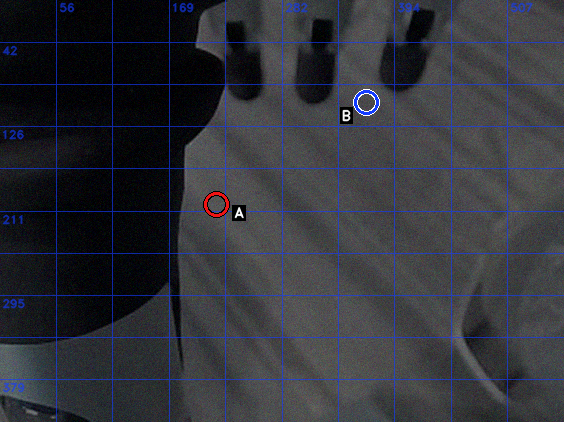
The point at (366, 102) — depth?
About 555 mm.
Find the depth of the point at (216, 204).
690 mm from the camera.
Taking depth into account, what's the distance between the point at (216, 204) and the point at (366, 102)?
My estimate is 248 mm.
